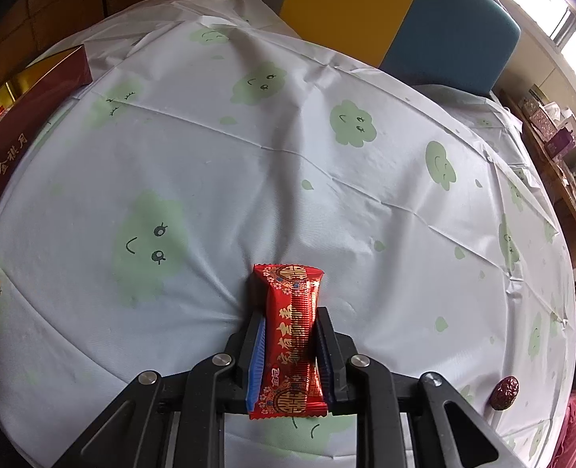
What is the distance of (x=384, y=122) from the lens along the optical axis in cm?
20.4

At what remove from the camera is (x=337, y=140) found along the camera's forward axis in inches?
7.00

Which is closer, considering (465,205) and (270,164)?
(270,164)

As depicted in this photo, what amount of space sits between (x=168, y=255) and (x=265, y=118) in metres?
0.121

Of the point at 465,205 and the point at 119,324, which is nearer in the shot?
the point at 119,324

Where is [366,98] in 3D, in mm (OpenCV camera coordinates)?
(80, -142, 217)

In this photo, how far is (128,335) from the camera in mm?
95

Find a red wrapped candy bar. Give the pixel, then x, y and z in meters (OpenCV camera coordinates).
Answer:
[291, 329], at (0.002, 0.042, 0.102)

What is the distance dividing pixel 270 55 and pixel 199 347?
265 millimetres

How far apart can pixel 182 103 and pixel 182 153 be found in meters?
0.058

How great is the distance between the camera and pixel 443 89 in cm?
53.4

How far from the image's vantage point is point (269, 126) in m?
0.167

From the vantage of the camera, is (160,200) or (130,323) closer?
(130,323)

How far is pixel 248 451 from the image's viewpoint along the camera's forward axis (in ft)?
0.268

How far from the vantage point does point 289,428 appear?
92mm

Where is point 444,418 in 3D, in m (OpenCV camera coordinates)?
(0.045, 0.052, 0.044)

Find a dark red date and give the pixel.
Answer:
[505,393]

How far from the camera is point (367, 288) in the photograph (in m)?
0.133

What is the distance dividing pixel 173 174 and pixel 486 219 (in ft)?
0.912
